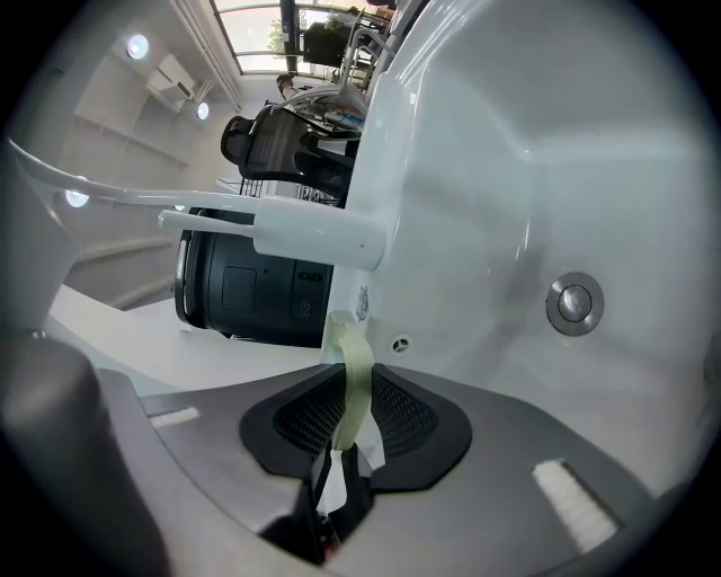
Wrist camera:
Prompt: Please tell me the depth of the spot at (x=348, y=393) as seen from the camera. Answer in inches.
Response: 4.0 in or so.

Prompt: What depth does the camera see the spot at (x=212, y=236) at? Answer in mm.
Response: Estimated at 479 mm.

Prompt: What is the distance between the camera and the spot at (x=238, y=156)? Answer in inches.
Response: Estimated at 24.1 in.

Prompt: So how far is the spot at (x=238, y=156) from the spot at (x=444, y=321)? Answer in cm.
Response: 106.1 cm

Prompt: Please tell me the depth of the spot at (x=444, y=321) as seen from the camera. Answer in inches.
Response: Close to 6.2 in.

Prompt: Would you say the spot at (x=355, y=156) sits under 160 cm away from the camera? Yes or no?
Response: yes

